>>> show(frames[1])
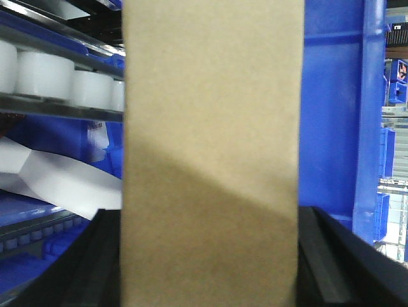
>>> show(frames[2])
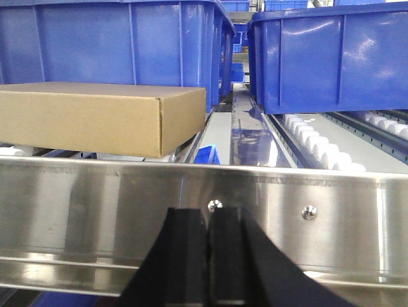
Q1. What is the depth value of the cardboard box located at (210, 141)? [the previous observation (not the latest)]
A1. approximately 8.0cm

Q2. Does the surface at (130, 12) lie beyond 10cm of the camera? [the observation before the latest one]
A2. no

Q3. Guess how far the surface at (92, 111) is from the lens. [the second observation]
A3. approximately 28.7cm

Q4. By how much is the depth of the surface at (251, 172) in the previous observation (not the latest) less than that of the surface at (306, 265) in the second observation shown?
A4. 11.9cm

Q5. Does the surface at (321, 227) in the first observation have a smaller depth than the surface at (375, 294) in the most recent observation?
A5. yes

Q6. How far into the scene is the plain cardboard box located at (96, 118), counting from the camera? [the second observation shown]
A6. approximately 28.8cm

